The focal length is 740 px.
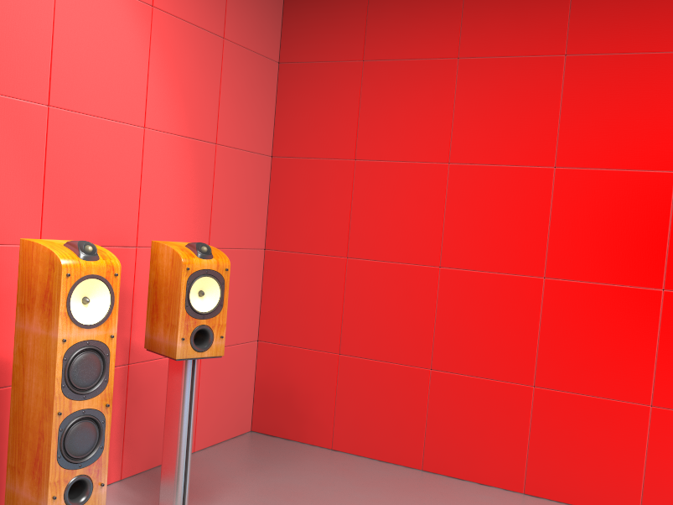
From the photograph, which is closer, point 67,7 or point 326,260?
point 67,7

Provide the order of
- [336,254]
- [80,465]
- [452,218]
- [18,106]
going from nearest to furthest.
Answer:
1. [80,465]
2. [18,106]
3. [452,218]
4. [336,254]

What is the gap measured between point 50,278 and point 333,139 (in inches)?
77.7

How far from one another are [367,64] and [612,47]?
1.17 m

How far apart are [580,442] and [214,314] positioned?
174 centimetres

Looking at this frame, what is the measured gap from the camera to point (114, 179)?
118 inches

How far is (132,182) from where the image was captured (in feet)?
10.1

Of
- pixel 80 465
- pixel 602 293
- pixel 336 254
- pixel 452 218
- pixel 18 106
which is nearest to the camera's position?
pixel 80 465

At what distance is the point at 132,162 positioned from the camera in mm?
3080

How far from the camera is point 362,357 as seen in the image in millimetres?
3765

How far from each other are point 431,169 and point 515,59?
24.8 inches

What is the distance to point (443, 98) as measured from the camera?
358 cm

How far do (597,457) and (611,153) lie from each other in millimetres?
1336

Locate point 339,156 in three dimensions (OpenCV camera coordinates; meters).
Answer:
(0.02, -0.49, 3.83)

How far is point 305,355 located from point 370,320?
43cm

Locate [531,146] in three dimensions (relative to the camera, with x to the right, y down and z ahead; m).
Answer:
(0.89, -0.48, 3.38)

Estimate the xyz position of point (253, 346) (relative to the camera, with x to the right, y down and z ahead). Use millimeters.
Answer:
(-448, 509, 4013)

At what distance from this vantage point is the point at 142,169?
3.13 meters

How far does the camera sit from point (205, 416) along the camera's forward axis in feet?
12.1

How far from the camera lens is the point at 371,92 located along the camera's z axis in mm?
3749

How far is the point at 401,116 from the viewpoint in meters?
3.67

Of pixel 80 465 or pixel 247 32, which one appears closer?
pixel 80 465

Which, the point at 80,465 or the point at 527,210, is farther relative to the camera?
the point at 527,210
